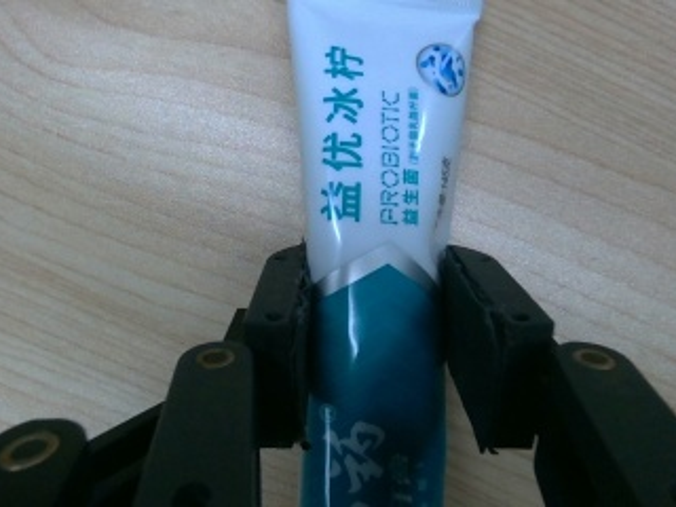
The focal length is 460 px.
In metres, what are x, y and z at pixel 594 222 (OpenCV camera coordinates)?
(0.063, -0.008, 0.112)

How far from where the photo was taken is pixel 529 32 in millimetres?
113

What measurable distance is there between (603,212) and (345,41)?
0.248ft

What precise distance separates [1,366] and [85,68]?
0.08m

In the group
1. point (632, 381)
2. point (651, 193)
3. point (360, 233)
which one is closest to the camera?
point (632, 381)

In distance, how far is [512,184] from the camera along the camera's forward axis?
113mm

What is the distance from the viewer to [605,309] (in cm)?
11.2

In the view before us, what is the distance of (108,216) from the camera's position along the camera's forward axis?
4.46 inches

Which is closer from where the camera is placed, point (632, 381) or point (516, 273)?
point (632, 381)

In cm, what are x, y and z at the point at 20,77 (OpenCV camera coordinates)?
(-7.9, -4.4, 11.4)

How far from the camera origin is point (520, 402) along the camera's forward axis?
0.07 meters

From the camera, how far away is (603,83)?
0.11 meters

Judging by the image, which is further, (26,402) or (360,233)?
(26,402)

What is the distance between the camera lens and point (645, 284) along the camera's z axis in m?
0.11

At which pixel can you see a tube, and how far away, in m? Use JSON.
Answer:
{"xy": [389, 159], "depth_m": 0.083}

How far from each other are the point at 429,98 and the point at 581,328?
69 mm

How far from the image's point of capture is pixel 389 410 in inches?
3.13
